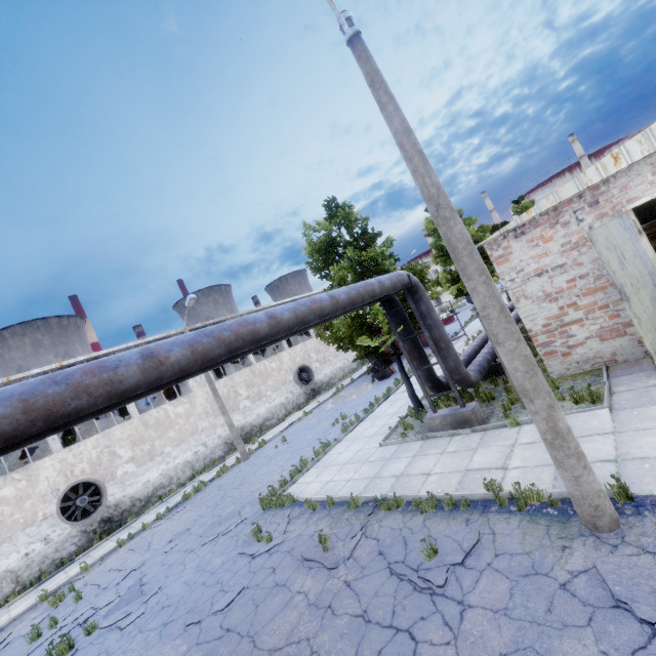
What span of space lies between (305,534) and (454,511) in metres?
4.07

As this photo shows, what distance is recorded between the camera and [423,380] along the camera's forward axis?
37.5ft

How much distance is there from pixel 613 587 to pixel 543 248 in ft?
28.9

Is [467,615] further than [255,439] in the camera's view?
No

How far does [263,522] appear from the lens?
34.8 feet

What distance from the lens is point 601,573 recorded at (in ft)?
13.9

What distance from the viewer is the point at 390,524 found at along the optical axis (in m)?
7.43

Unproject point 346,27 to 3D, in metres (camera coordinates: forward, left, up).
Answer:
(5.25, -0.30, 4.82)

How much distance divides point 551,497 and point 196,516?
1401cm

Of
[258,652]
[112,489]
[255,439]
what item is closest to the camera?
[258,652]

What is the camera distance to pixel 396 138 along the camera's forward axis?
5270 millimetres

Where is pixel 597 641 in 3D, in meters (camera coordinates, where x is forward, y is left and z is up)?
(3.66, -3.01, -3.50)

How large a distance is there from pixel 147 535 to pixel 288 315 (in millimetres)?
14780

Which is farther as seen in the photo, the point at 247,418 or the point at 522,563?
the point at 247,418

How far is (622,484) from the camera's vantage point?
5285mm

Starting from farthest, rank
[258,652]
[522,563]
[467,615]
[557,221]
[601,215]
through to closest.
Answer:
[557,221], [601,215], [258,652], [522,563], [467,615]

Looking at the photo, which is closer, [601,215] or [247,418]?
[601,215]

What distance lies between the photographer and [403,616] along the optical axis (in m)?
5.07

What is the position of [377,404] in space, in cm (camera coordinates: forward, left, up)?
(1767, -268, -411)

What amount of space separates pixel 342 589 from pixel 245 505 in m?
7.75

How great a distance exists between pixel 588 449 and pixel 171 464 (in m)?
22.3

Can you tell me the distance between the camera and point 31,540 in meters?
16.1

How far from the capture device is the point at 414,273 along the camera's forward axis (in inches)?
516
